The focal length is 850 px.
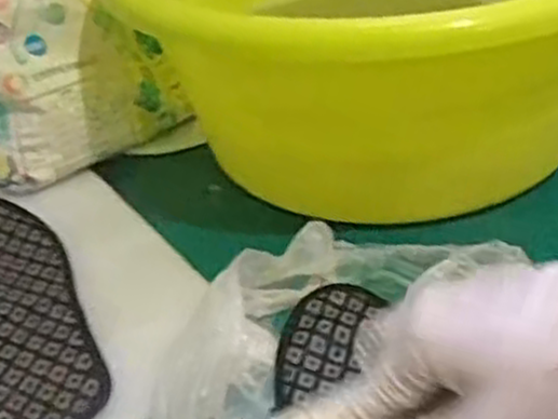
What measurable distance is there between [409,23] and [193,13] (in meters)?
0.121

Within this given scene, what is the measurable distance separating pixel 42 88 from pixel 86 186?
0.244 feet

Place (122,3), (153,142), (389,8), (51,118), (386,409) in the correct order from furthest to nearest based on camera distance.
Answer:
(389,8)
(153,142)
(51,118)
(122,3)
(386,409)

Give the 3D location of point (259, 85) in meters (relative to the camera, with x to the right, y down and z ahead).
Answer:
(-0.010, -0.071, 0.500)

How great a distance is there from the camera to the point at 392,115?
49.5 centimetres

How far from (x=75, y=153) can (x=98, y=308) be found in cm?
16.9

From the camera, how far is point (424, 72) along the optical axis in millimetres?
461

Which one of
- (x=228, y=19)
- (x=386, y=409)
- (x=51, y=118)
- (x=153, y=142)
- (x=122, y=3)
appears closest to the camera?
(x=386, y=409)

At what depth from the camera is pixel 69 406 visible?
46.4 cm

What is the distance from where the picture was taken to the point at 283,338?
49.2 cm

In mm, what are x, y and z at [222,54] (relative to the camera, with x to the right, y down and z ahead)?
(-31, -88, 498)

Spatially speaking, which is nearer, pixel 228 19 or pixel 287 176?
pixel 228 19

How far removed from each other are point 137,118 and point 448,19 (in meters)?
0.313

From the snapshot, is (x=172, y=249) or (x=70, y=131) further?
(x=70, y=131)

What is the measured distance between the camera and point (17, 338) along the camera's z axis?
51.4cm

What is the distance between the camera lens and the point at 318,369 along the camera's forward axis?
471 mm

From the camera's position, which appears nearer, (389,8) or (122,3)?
(122,3)

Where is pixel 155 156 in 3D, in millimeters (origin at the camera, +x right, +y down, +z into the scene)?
(-97, -42, 705)

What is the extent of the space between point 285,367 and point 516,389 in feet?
0.540

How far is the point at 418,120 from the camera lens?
1.660ft

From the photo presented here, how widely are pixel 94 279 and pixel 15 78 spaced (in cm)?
16.1

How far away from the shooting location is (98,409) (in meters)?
0.460

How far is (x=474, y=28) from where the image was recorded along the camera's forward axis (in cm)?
44.3
